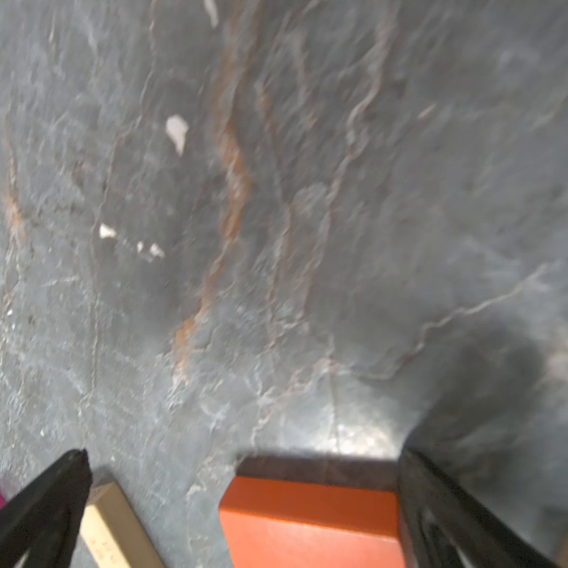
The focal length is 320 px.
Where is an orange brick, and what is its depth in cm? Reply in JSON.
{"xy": [288, 525], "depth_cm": 10.2}
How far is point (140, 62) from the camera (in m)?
0.102
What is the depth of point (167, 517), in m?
0.151
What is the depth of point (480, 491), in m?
0.089
